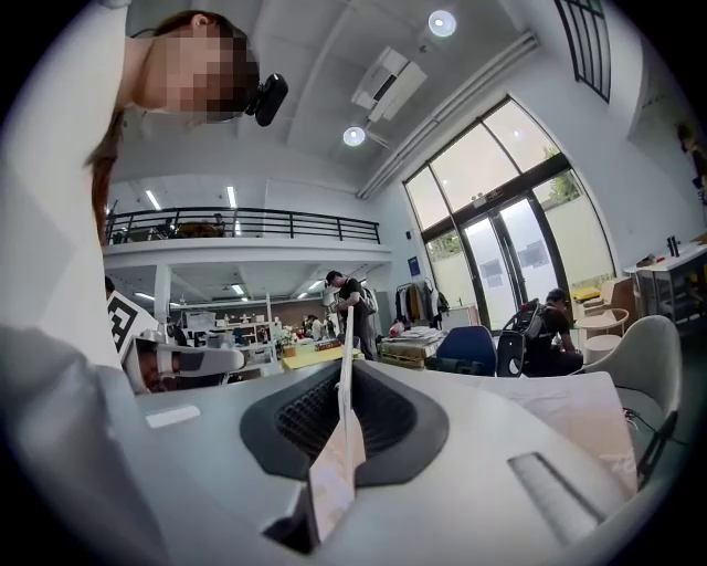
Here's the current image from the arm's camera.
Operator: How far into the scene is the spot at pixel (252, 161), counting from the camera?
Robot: 384 cm
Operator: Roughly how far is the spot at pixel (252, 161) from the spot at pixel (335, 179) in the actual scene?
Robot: 260 cm
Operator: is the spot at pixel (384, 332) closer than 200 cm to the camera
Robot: no
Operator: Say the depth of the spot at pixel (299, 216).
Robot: 406 cm
